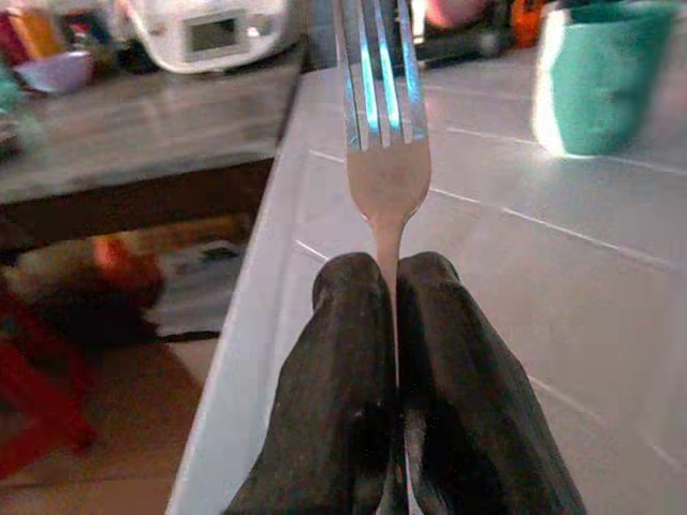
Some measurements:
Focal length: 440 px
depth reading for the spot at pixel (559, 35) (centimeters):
26
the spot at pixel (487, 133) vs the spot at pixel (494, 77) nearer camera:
spot at pixel (487, 133)
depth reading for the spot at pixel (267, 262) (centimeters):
27
